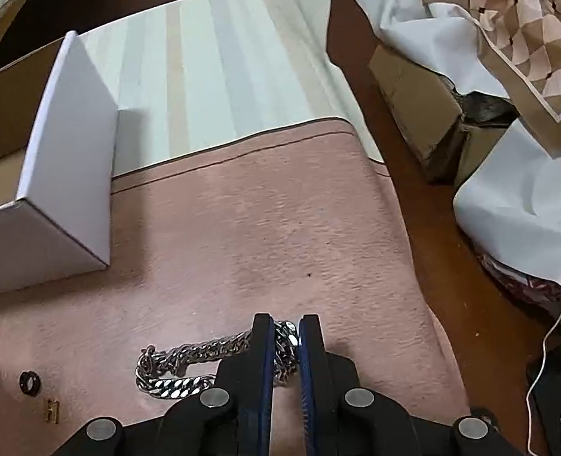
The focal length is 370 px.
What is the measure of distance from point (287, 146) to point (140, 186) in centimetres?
8.4

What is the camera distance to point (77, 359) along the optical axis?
6.02 inches

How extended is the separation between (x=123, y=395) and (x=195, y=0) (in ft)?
1.042

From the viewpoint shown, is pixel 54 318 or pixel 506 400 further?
pixel 506 400

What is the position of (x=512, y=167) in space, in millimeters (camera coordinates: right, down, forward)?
(361, -95, 488)

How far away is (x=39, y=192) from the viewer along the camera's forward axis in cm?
12.0

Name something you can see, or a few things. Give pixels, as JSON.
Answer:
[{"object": "silver chain", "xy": [174, 389]}]

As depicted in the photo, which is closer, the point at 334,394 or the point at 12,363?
the point at 334,394

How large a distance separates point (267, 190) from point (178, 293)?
0.219ft

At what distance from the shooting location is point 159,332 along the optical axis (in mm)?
156

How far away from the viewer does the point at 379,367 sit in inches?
5.54

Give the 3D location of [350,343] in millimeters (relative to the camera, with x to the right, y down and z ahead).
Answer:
(29, 48, 147)

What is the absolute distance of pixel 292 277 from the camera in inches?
6.39

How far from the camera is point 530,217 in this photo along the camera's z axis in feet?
1.486

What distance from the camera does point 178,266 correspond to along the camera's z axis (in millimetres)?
170

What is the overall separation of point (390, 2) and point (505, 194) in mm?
447

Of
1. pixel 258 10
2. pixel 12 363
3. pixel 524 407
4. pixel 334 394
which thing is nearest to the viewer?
pixel 334 394

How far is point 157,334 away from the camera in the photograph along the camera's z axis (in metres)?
0.156
